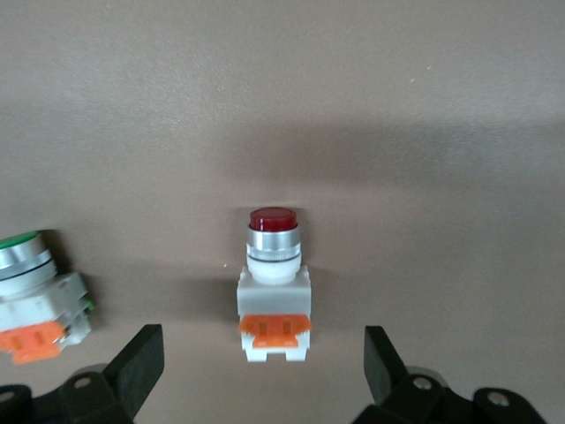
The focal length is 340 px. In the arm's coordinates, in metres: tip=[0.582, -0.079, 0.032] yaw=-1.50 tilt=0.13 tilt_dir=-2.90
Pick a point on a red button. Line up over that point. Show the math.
Red button: at (271, 220)
Going straight down, the gripper lands at: (264, 335)
Gap right in the image ≈ 0.005 m
Gap up in the image ≈ 0.059 m
Image right, in the arm's axes = (cos(yaw), sin(yaw)) = (cos(-1.50), sin(-1.50)) = (0.071, -0.997)
Image up, in the arm's axes = (-sin(yaw), cos(yaw)) = (0.997, 0.071)
Move = gap right * image right + gap up * image up = 0.005 * (0.071, -0.997) + 0.059 * (0.997, 0.071) = (0.059, -0.001) m
Goal = tip + move = (0.582, -0.079) + (0.059, -0.001) = (0.641, -0.080) m
Length of the move = sqrt(0.059^2 + (-0.001)^2) = 0.059 m
Lined up before moving (within 0.02 m)? 0.059 >= 0.02, so no
